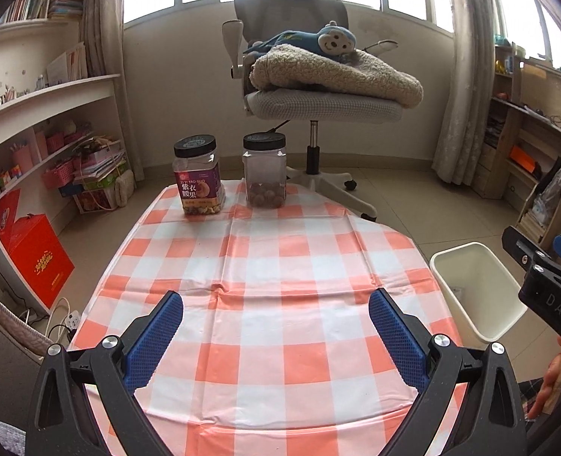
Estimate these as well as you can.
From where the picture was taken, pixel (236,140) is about 127.2 cm away.
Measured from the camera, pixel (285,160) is 48.3 cm away.
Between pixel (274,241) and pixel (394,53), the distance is 139.0 cm.
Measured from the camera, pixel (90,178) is 86.0 cm away.
